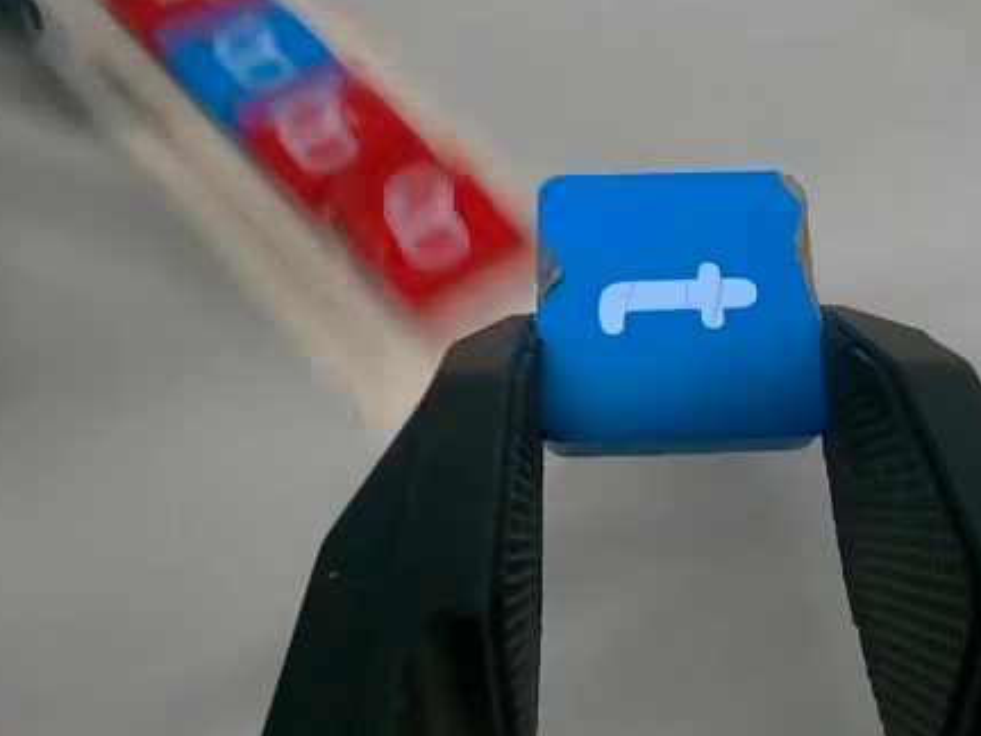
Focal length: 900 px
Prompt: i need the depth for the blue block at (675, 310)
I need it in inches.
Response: 3.7

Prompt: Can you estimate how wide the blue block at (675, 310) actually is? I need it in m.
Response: 0.029

